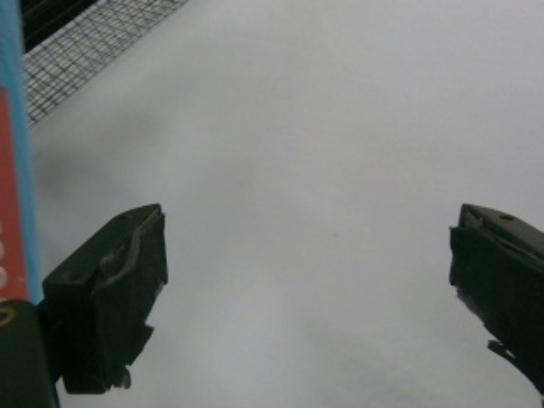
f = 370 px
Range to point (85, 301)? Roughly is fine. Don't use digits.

six centimetres

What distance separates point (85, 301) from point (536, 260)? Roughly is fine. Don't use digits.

eight centimetres

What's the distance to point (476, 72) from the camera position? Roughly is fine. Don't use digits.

twenty-six centimetres

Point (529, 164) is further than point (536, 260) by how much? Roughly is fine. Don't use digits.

fourteen centimetres

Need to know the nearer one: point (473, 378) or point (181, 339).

point (473, 378)

